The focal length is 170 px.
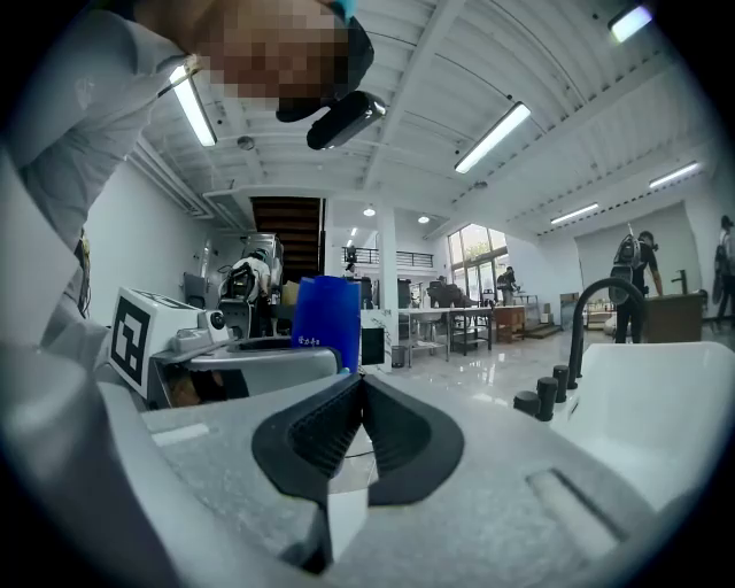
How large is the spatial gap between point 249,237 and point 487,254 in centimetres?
549.2

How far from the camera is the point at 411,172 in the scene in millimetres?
2364

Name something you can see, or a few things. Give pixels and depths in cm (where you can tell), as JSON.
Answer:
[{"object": "black faucet", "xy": [578, 327]}, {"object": "tub", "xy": [660, 395]}, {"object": "bottle", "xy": [325, 323], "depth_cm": 11.6}]

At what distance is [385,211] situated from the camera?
2605 millimetres

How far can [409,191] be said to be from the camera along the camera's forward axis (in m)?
2.832

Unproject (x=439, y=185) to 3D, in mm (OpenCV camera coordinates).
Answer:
(1301, -1768, 2594)

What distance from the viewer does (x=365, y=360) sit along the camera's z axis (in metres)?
1.837

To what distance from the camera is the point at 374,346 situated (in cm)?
188.0

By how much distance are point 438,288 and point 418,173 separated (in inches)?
106.00

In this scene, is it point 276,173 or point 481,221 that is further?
point 481,221

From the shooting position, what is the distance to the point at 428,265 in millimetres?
4793

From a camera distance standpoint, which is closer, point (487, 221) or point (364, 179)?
point (364, 179)

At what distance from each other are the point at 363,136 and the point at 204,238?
3613mm

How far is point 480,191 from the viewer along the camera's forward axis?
8.136 ft

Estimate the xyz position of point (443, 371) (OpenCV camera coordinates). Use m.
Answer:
(0.988, 1.035, 1.905)

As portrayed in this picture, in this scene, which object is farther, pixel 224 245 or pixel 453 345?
pixel 224 245

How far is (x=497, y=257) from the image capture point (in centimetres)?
411.7

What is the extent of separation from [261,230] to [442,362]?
3.949 metres
